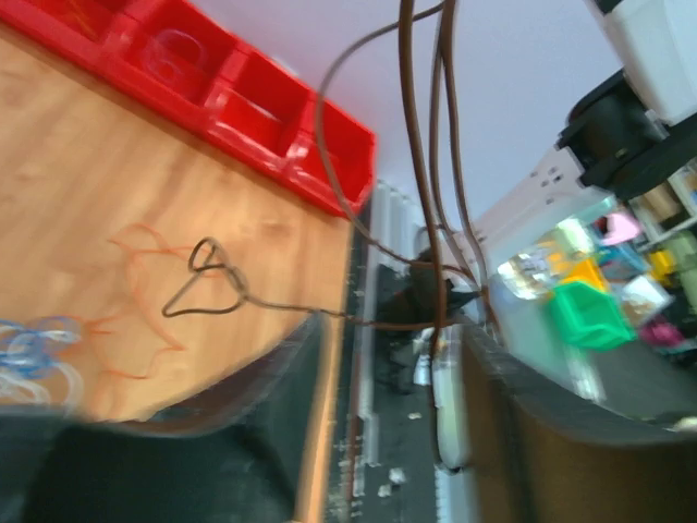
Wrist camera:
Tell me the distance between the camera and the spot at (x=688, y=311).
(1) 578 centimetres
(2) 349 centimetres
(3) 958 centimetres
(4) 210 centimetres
(2)
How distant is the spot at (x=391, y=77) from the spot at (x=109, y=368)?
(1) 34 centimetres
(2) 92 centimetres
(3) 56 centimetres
(3)
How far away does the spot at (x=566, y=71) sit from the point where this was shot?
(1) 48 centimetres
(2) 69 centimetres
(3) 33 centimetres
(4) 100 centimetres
(2)
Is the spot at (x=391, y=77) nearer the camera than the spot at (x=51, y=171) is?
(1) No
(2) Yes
(1)
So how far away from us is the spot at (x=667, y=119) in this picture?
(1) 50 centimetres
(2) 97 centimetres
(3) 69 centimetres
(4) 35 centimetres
(4)
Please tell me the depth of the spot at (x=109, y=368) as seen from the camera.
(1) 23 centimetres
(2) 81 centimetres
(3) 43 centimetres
(3)
